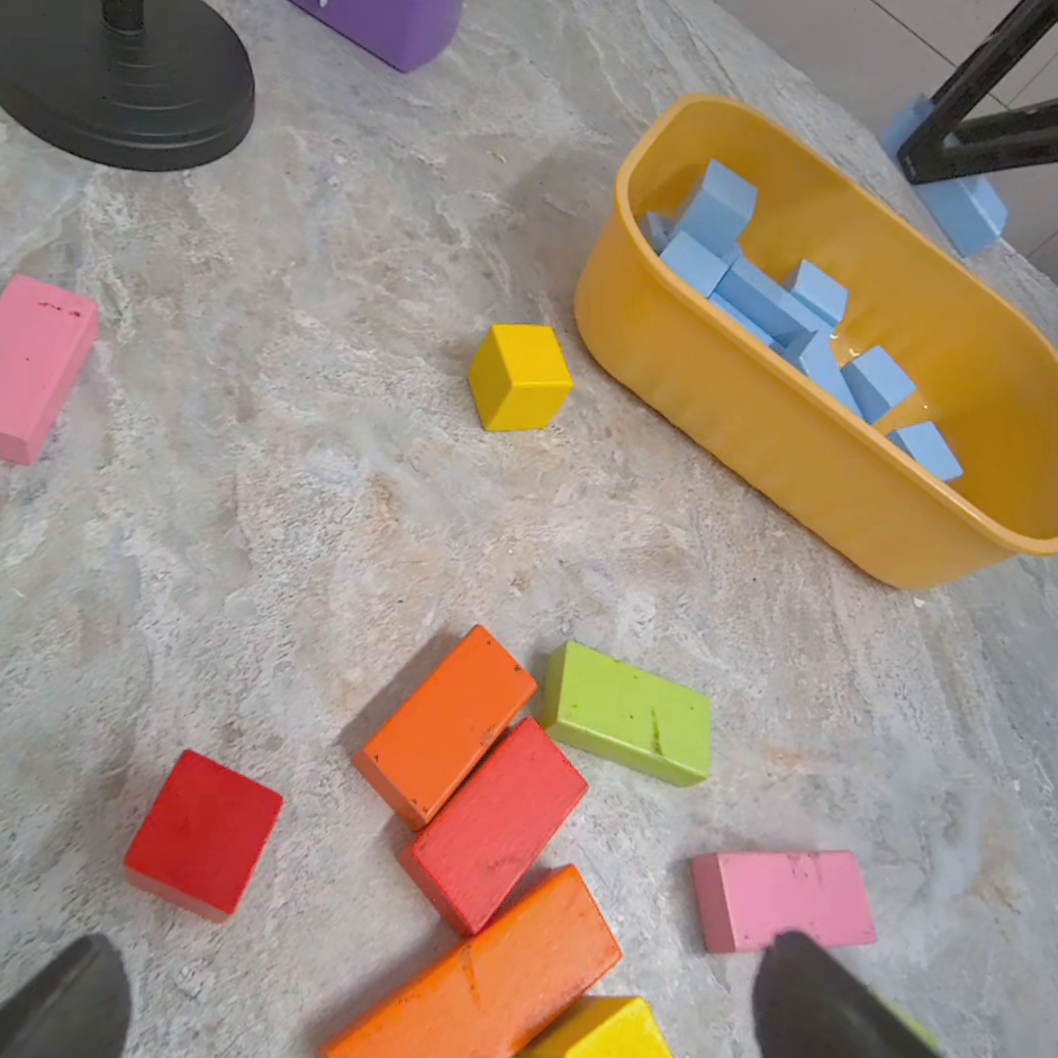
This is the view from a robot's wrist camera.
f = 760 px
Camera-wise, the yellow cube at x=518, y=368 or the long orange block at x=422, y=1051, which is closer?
the long orange block
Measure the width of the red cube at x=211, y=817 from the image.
0.03 m
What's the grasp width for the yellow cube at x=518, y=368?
0.04 m
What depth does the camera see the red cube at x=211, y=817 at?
0.19 m
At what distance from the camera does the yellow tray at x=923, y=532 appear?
0.31 m
